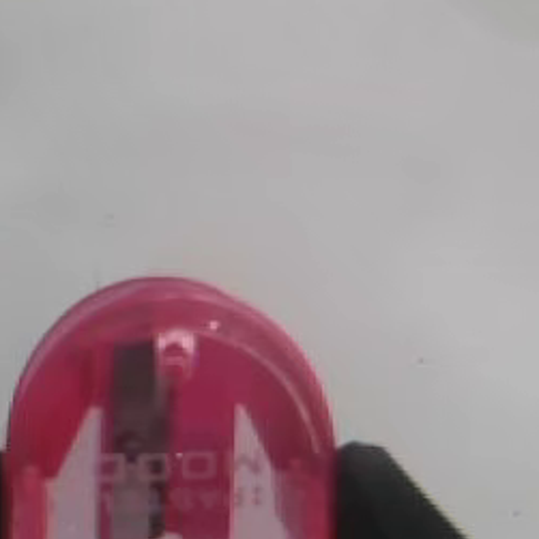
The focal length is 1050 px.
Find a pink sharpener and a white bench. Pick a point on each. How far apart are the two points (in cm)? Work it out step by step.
Pink sharpener: pixel (170, 486), depth: about 11.7 cm
White bench: pixel (428, 153), depth: about 25.0 cm
Gap in the image plane: about 8.0 cm
Depth gap = 25.0 - 11.7 = 13.3 cm
Straight-line distance = sqrt(gap in the image plane^2 + depth gap^2) = sqrt(8.0^2 + 13.3^2) = 15.5 cm
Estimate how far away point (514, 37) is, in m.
0.252
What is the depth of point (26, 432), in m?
0.117
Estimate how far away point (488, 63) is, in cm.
25.1
